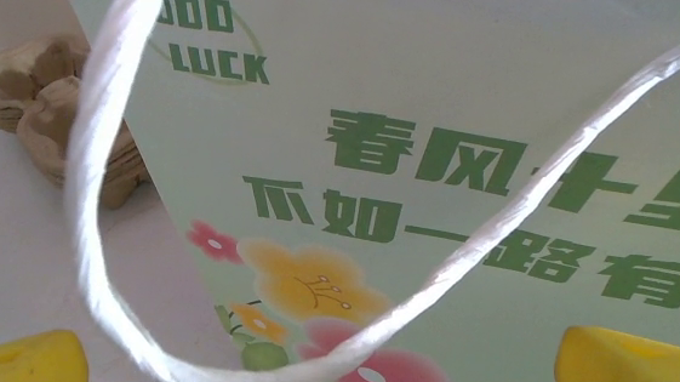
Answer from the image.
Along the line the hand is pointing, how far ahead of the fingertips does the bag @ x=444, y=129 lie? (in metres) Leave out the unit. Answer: 0.035
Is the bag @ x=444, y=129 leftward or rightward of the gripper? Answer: right
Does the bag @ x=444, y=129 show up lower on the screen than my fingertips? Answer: no
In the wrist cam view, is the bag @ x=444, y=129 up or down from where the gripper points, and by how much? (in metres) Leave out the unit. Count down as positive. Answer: -0.034
